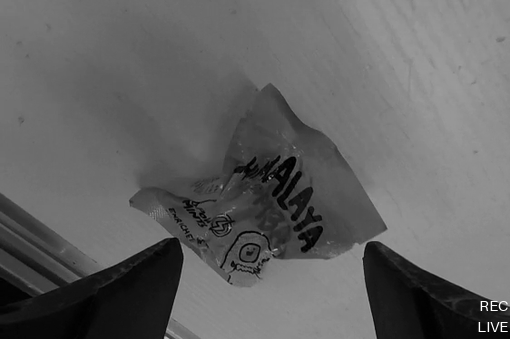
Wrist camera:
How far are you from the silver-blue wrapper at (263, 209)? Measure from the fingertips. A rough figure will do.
3 centimeters
